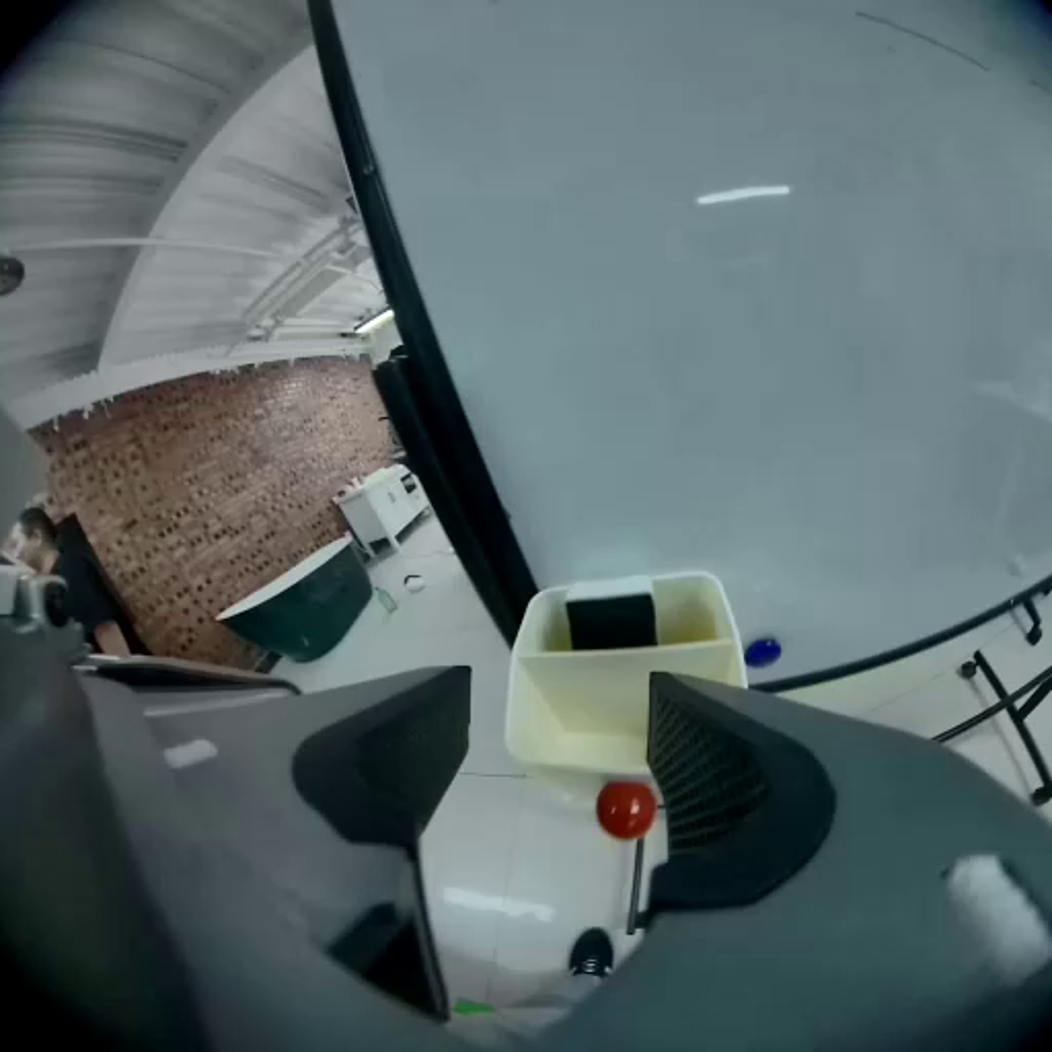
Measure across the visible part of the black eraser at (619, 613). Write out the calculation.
Physical size ≈ 5.4 cm
Opposite edges: (568, 616), (654, 611)
Size in the image = √((654 - 568)² + (616 - 611)²) = 86 px
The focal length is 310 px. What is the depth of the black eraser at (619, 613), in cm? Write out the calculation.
Distance from the camera = focal length × physical size / size in the image = 310 × 5.4 / 86 = 19.5 cm
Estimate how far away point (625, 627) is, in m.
0.19
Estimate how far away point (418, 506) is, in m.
3.25
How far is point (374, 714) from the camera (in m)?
0.06
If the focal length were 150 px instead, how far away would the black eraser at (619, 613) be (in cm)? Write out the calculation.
Distance from the camera = focal length × physical size / size in the image = 150 × 5.4 / 86 = 9.4 cm
